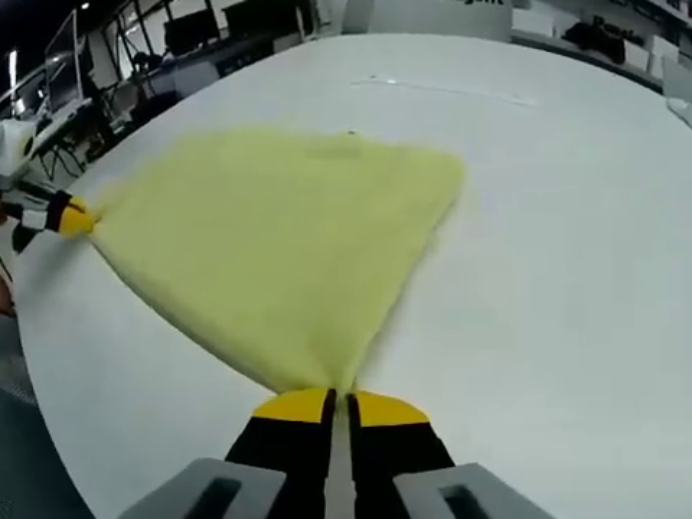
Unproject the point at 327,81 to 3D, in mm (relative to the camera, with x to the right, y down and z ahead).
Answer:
(-27, -295, 441)

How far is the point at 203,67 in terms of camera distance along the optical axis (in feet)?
5.345

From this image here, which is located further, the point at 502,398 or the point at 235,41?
the point at 235,41

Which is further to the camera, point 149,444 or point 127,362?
point 127,362

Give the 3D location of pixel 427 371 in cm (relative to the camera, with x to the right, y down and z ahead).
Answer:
(3.7, 5.0, 12.7)

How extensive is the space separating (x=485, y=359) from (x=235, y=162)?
272 mm

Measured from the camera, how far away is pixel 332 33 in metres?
1.948

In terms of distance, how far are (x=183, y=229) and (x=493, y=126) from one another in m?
0.312

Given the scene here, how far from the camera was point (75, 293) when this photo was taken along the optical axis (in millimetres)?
194

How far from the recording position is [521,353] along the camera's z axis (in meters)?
0.123

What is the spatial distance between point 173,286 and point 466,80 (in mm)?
469

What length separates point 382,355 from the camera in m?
0.136

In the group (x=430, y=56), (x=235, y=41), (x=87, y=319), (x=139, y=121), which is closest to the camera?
(x=87, y=319)

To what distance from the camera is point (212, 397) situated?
0.129 m

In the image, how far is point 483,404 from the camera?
0.366 ft

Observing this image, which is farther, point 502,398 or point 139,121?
point 139,121

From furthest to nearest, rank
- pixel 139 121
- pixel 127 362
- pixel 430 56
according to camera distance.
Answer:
pixel 139 121, pixel 430 56, pixel 127 362

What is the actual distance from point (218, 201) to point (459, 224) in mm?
189

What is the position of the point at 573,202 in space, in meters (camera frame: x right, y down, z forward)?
(0.174, -0.042, 0.182)

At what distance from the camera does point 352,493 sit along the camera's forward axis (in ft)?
0.308

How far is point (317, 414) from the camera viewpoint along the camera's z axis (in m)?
0.087

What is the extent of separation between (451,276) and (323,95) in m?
0.344

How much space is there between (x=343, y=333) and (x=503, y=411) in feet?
0.273
